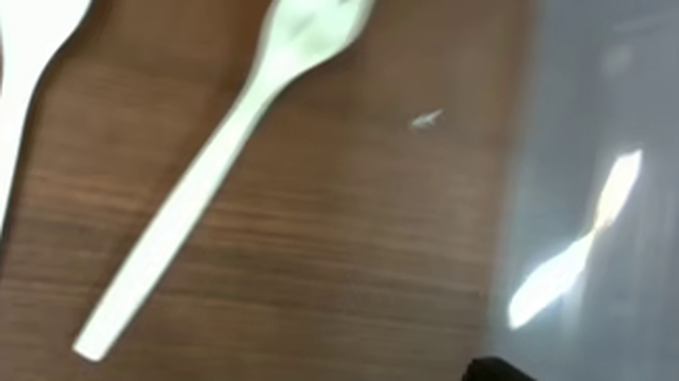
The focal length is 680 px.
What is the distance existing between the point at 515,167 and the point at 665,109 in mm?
73

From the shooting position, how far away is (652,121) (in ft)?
0.943

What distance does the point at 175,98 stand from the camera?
0.207 meters

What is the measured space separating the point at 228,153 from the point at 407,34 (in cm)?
7.8

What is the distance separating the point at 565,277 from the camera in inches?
10.79

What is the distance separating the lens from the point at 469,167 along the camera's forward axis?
25.4 cm

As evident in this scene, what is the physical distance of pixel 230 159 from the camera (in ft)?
0.696

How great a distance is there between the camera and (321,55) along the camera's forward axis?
214 mm

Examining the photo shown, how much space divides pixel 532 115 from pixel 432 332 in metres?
0.087

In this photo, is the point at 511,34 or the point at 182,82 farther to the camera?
the point at 511,34

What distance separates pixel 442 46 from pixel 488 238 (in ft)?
0.233

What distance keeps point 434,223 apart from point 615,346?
94 millimetres

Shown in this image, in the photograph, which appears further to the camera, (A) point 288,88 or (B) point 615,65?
(B) point 615,65

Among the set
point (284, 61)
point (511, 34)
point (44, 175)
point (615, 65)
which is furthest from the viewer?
point (615, 65)

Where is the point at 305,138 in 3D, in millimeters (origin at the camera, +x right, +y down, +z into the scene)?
(-12, -17, 226)

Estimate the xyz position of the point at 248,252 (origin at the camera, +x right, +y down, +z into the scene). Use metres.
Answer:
(-0.030, 0.020, 0.220)

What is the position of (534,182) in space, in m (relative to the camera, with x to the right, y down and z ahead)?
(0.070, -0.004, 0.266)

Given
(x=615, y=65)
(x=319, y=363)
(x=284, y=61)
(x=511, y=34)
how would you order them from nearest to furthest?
(x=284, y=61) < (x=319, y=363) < (x=511, y=34) < (x=615, y=65)

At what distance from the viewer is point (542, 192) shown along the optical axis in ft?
0.879

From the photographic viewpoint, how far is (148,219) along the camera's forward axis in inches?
8.09

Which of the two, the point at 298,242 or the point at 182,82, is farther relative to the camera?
the point at 298,242

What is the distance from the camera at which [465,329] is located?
25.7 centimetres

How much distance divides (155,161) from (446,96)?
0.106 meters
